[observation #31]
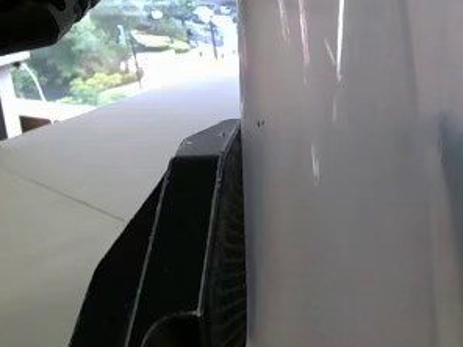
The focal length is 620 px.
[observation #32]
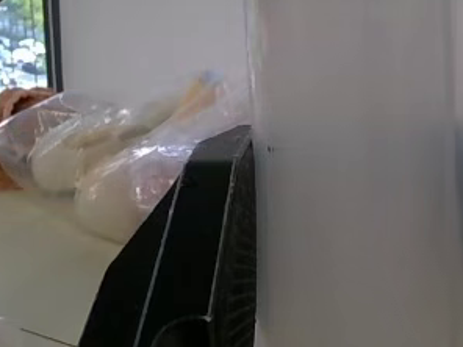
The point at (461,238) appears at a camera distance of 8.2 cm.
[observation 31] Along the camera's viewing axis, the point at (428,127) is 7.8 cm out.
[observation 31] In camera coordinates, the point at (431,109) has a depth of 7.8 cm.
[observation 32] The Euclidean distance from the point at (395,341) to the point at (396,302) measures 0.6 cm.
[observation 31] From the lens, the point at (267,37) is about 8.4 cm away.
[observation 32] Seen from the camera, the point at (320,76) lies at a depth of 8.1 cm.
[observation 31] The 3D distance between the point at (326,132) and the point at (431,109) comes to 1.4 cm.
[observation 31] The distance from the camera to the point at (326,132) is 8.0 cm.
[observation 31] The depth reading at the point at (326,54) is 7.9 cm.
